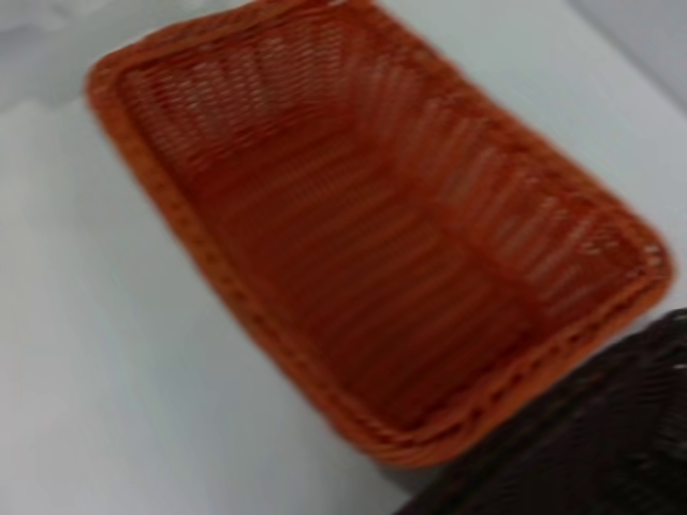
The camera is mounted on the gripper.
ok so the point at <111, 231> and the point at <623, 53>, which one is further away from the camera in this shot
The point at <623, 53> lies farther out.

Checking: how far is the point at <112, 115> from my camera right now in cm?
Its depth is about 37.3 cm.

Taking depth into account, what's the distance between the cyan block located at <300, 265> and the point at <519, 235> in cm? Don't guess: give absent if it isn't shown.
absent

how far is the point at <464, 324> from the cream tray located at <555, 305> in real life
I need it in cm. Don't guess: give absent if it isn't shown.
absent

